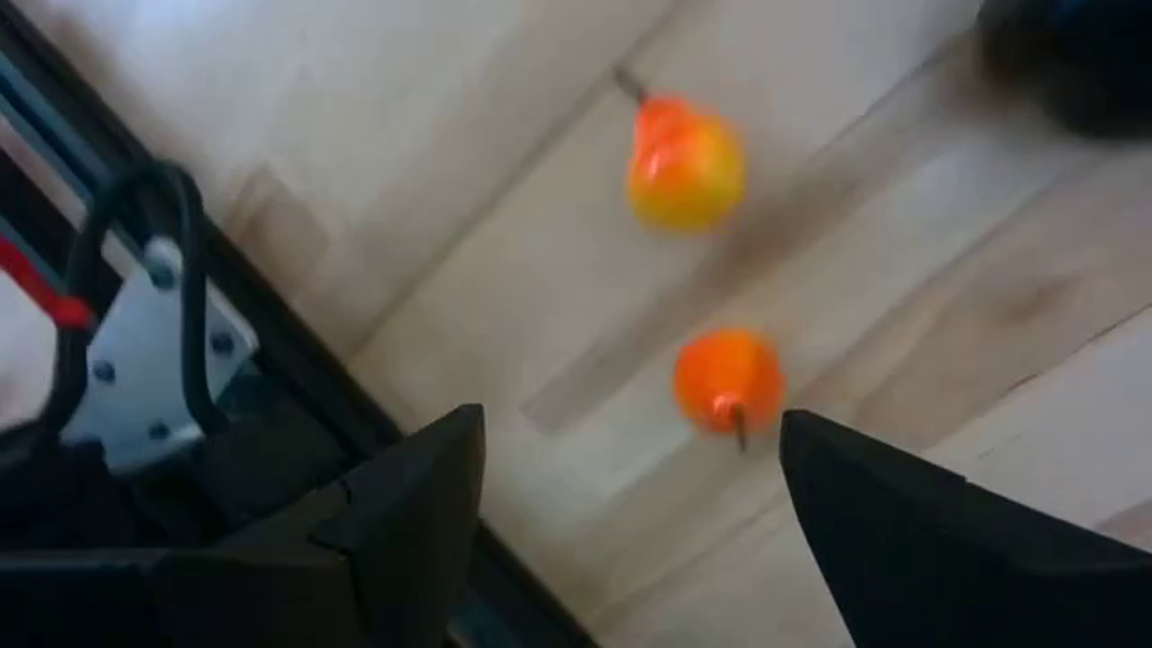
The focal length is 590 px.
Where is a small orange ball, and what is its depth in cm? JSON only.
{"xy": [728, 382], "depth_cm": 15.5}
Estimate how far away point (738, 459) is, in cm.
18.7
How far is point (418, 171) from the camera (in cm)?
18.9
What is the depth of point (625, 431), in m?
0.194
